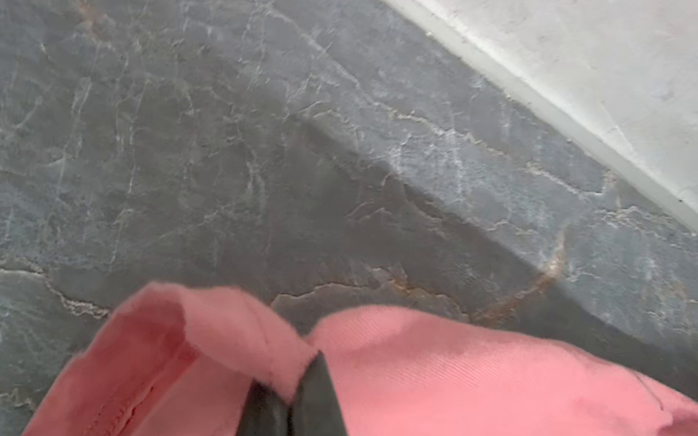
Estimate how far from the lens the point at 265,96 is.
Roughly 19.2 cm.
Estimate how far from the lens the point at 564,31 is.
Roughly 26.1 cm.
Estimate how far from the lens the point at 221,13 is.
Roughly 18.5 cm.
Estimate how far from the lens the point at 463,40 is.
Roughly 25.8 cm.
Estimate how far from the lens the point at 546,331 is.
Roughly 25.8 cm.
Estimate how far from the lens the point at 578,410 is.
Roughly 23.5 cm.
